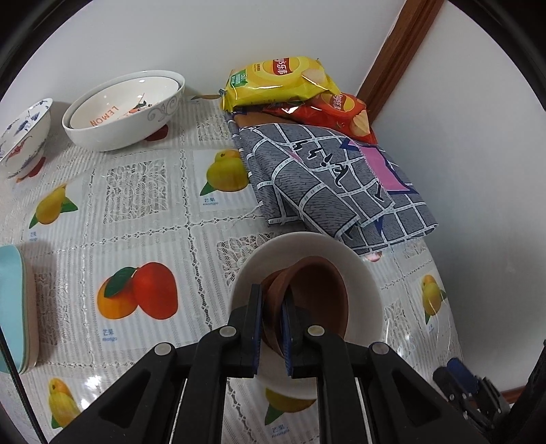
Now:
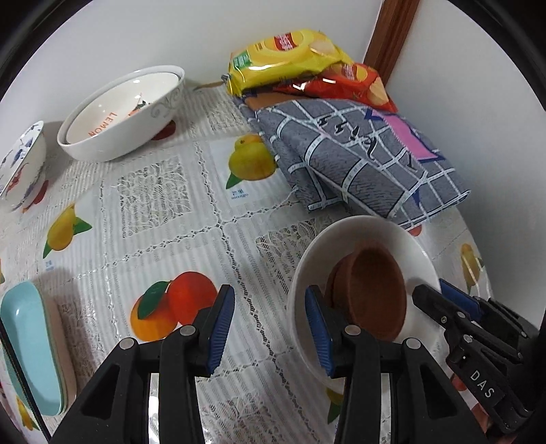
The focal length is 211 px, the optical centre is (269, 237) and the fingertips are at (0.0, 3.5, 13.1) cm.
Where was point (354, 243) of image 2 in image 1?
[300, 256]
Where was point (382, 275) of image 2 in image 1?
[326, 289]
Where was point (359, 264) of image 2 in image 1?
[301, 273]
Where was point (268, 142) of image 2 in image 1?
[244, 159]
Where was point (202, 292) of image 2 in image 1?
[163, 282]
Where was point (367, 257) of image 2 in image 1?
[312, 270]
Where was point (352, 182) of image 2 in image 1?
[307, 202]
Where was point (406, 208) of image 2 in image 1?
[365, 234]
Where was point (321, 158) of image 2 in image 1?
[284, 178]
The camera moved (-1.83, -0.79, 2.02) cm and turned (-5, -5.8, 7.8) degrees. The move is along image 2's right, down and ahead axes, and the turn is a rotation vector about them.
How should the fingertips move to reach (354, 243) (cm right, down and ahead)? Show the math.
Match in image 1: (300, 256)
Lens distortion: too large to triangulate
Depth ~ 13.9 cm
Right of the camera ~ 6.0 cm
Down from the camera ~ 0.4 cm
From the fingertips = (right, down, depth) - fingertips = (6.0, 0.4, 13.9) - (0.0, 3.5, 13.1) = (6.0, -3.1, 0.8) cm
Between the fingers? no
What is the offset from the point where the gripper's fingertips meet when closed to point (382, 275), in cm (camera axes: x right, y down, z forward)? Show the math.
Match in image 1: (326, 289)
Lens distortion: too large to triangulate
Depth ~ 13.5 cm
Right of the camera ~ 8.2 cm
Down from the camera ~ 2.7 cm
From the fingertips = (right, down, depth) - fingertips = (8.2, 2.7, 13.5) - (0.0, 3.5, 13.1) = (8.2, -0.8, 0.4) cm
Between the fingers? no
